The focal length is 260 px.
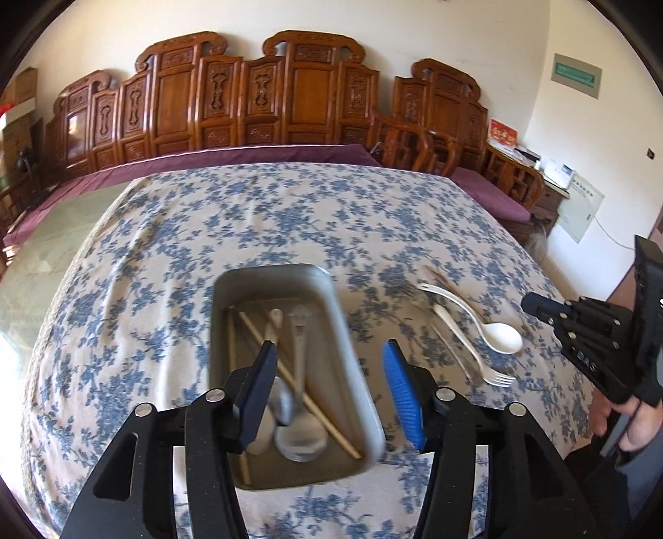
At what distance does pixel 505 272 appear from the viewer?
0.419 metres

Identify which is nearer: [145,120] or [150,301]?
[150,301]

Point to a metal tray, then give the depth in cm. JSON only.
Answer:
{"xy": [274, 271], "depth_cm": 27.2}

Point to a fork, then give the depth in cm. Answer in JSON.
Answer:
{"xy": [493, 377], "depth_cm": 25.2}

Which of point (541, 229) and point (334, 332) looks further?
point (541, 229)

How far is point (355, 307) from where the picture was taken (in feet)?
1.025

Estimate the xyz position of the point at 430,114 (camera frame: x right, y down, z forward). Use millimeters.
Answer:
(576, -974, 1167)

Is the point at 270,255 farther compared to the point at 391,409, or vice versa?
the point at 270,255

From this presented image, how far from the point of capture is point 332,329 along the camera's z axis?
27.7cm

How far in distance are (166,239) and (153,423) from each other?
38.9 centimetres

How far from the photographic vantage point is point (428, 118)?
1.177 meters

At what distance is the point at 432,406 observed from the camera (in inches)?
2.78

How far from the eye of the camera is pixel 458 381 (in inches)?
9.92

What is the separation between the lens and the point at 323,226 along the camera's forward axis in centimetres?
42.8

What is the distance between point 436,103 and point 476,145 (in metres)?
0.408

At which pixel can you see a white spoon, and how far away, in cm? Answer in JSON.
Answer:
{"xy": [503, 337], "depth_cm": 28.3}

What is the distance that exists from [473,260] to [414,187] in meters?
0.299

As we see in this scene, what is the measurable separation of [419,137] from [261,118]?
769 millimetres

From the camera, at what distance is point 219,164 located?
2.881ft

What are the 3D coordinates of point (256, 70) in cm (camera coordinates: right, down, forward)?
(-36.7, -103.9, 88.7)
